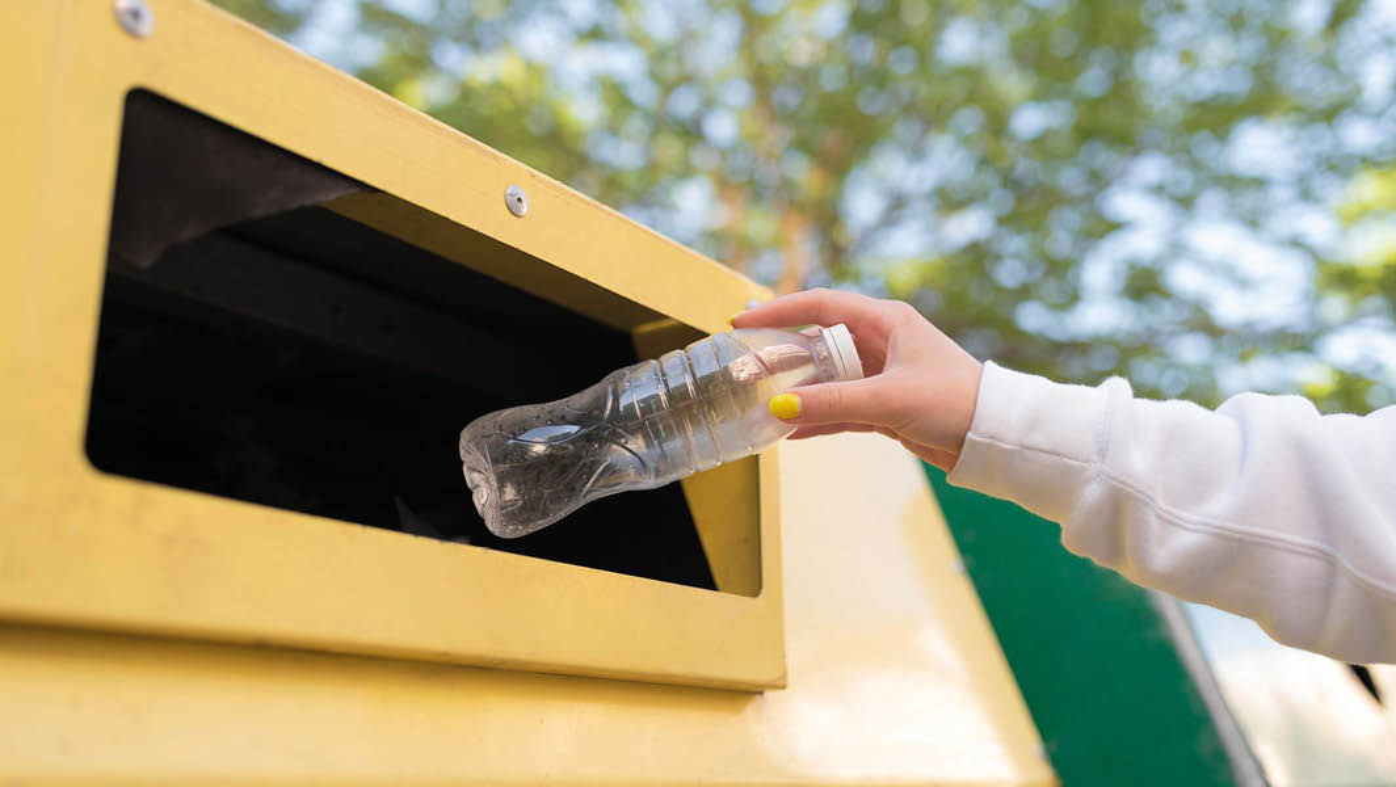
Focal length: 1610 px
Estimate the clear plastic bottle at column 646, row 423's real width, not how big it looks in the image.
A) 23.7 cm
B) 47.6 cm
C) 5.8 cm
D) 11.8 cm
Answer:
C) 5.8 cm
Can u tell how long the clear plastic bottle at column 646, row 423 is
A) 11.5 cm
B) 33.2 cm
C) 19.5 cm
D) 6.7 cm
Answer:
C) 19.5 cm
